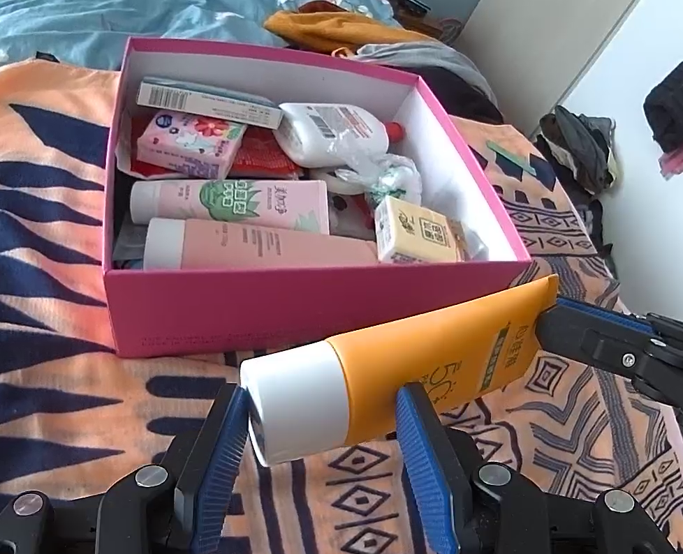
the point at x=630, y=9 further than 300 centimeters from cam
No
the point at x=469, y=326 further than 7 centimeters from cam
Yes
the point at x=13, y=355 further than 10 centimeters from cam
Yes
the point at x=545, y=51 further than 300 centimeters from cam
No
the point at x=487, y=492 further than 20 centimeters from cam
No
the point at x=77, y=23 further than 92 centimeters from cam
No
